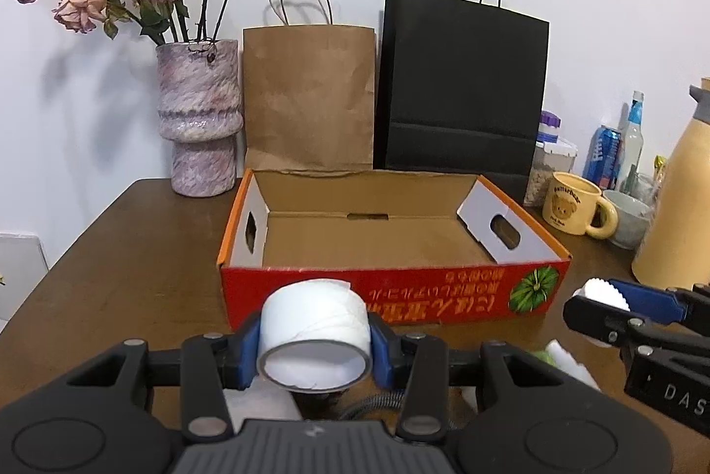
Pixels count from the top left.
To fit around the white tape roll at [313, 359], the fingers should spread 38 millimetres.
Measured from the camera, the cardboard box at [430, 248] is 447 millimetres away.
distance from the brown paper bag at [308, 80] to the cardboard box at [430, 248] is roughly 306 millimetres
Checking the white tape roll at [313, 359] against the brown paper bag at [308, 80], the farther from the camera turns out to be the brown paper bag.
